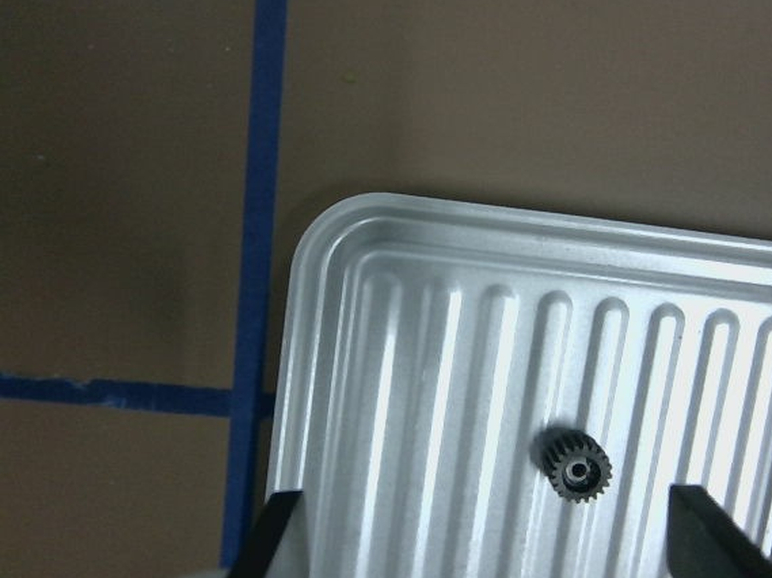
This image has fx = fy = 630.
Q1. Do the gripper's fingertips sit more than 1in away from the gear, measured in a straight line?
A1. Yes.

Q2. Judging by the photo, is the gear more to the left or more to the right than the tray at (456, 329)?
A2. Right.

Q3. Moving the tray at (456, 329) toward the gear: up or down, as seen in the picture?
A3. Down.

